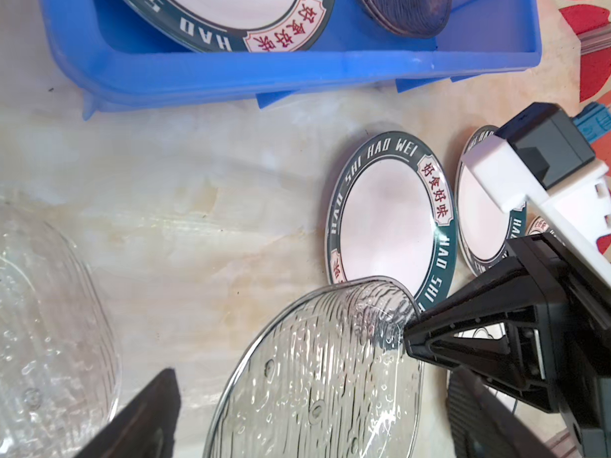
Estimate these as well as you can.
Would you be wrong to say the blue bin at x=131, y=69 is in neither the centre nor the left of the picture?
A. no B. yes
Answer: B. yes
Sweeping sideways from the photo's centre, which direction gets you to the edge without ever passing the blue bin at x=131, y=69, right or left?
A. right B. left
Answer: A. right
